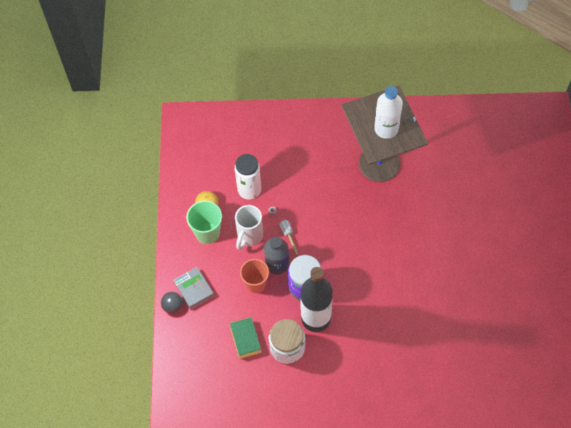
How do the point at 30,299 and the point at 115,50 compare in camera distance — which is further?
the point at 115,50

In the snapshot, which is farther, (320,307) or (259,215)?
(259,215)

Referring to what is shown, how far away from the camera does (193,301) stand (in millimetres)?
2700

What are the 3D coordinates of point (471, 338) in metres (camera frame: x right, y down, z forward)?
(0.467, 0.313, 2.672)

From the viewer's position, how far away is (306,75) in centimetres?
385.3

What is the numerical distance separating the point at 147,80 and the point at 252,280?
53.42 inches

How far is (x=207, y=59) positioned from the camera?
3.89 meters

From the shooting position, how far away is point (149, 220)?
3.61m

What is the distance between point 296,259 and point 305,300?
0.16 metres

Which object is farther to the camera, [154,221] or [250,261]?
[154,221]

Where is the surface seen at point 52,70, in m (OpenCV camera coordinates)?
(-0.851, -0.525, 3.886)

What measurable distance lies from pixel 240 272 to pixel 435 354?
1.731 ft

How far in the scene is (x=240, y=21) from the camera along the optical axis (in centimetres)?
396.5

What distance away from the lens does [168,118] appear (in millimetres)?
2969

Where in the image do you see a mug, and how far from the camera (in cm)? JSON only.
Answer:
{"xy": [248, 226], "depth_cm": 281.5}

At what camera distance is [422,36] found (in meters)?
3.92

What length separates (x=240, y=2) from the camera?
157.55 inches

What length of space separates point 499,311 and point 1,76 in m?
2.10
